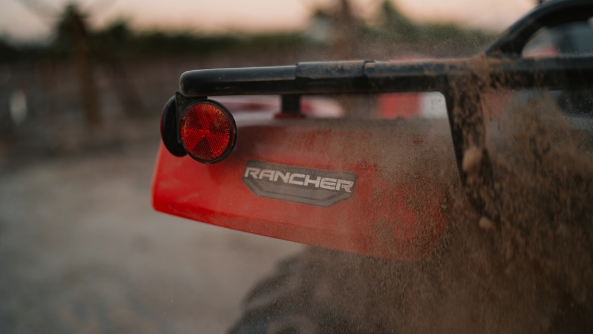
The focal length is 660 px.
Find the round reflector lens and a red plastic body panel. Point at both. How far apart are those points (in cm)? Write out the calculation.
Round reflector lens: at (208, 131), depth ~ 66.0 cm
Red plastic body panel: at (325, 145), depth ~ 67.2 cm
Offset in the image plane ~ 11.8 cm
Depth offset = 67.2 - 66.0 = 1.2 cm
Total distance = sqrt(offset in the image plane**2 + depth offset**2) = sqrt(11.8**2 + 1.2**2) = 11.9 cm
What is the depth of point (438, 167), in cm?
63.1
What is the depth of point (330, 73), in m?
0.62
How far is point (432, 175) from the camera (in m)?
0.62
